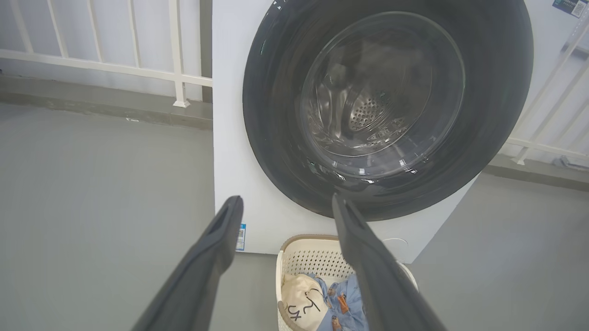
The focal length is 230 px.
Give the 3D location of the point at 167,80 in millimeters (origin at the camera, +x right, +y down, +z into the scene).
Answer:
(-654, -410, 1162)

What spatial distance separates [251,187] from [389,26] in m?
0.386

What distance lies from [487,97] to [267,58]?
0.376 meters

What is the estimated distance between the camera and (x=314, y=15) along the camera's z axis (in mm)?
309

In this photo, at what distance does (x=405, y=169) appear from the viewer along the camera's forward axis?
1.589ft

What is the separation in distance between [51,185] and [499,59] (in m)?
1.158

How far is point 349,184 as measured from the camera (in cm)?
48.0

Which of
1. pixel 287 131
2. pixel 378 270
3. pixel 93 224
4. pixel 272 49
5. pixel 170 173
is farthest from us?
pixel 170 173

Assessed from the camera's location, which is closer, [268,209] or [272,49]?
[272,49]

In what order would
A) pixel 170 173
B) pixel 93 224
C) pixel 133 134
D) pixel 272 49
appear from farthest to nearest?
pixel 133 134
pixel 170 173
pixel 93 224
pixel 272 49

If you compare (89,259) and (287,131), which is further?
(89,259)

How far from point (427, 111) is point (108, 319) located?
76.1 cm

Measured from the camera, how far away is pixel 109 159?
839mm

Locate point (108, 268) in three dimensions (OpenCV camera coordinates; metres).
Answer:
(-0.431, 0.255, 0.512)

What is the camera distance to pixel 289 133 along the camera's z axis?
41.8 cm

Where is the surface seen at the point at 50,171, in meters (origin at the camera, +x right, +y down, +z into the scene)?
(-0.812, 0.040, 0.721)

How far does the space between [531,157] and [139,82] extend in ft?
7.782

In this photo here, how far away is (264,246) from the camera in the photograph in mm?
588

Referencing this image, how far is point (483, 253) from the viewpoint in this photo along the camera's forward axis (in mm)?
784

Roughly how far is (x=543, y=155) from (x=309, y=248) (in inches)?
69.59

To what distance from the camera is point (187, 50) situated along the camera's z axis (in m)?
1.007

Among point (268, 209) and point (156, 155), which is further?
point (156, 155)

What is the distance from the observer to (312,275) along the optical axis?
55.6cm
